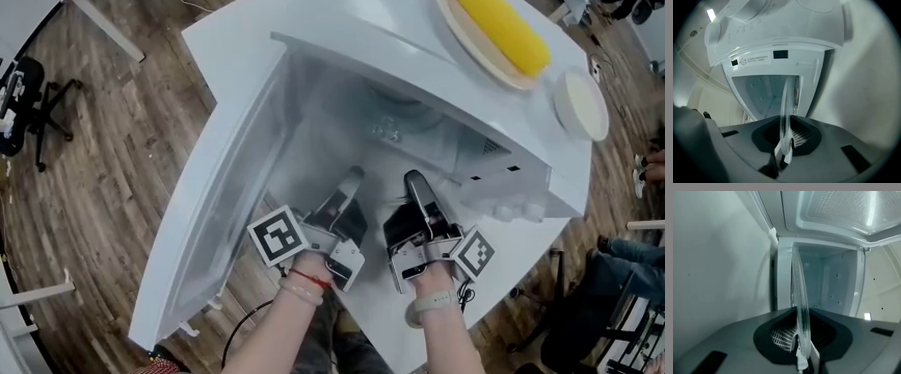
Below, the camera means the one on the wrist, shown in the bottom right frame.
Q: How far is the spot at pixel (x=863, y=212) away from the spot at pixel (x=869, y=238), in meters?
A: 0.081m.
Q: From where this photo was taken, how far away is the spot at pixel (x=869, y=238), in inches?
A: 3.0in.
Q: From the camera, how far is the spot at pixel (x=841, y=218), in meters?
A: 0.061m.
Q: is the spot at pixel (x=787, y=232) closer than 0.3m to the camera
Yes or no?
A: Yes.
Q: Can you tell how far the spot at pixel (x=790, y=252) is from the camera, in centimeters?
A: 14.5cm.
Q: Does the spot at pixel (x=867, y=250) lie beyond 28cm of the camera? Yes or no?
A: No.
